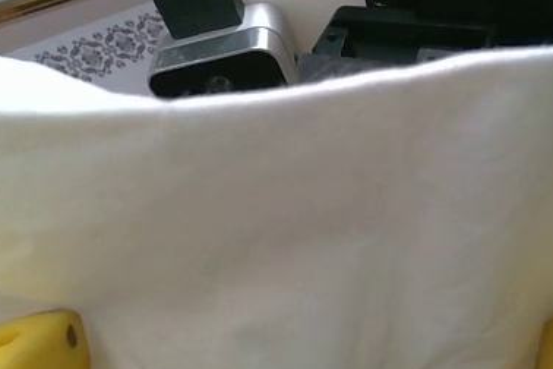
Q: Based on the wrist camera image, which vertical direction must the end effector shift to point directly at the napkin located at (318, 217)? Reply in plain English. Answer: Up in the wrist-cam view.
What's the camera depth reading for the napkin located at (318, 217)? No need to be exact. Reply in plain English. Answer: It's roughly 8 centimetres from the lens.
